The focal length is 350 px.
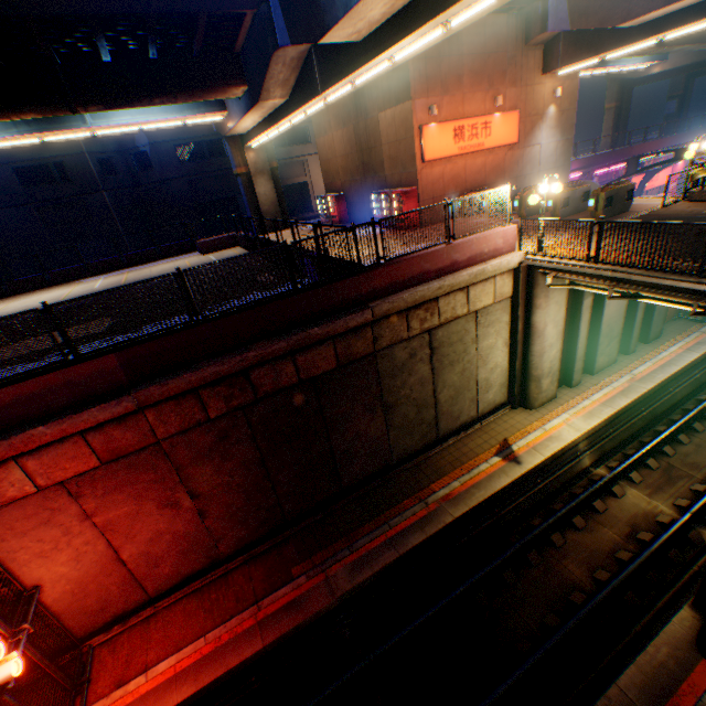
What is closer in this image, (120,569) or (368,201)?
(120,569)

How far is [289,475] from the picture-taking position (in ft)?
34.7

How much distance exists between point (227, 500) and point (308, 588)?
10.6 feet

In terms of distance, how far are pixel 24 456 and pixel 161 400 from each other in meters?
2.67

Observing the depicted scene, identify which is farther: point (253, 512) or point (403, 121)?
point (403, 121)

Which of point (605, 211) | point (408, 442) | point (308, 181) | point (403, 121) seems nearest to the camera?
point (408, 442)

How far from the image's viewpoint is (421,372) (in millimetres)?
11695

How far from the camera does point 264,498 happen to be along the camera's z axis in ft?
34.2

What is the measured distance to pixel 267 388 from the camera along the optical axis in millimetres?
9219

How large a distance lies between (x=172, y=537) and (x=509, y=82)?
25237 millimetres

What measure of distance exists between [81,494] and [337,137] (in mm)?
24237

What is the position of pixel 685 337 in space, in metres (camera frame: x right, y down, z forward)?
(15.84, -0.76, 16.81)

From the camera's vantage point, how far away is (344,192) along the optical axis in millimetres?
25484

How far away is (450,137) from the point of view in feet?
59.4

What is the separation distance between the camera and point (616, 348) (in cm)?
1560

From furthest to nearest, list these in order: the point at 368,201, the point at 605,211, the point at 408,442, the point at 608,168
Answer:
the point at 608,168
the point at 368,201
the point at 605,211
the point at 408,442

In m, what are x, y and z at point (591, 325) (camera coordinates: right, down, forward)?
(9.91, -1.12, 14.65)

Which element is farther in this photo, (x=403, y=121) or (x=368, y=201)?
(x=368, y=201)

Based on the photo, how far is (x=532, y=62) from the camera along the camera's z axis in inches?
751

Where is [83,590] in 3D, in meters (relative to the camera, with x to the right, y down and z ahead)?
(-6.70, 5.91, 8.77)

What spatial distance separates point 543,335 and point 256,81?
15967mm

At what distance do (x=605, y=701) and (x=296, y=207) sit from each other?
45.2m

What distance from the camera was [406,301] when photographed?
33.3 feet
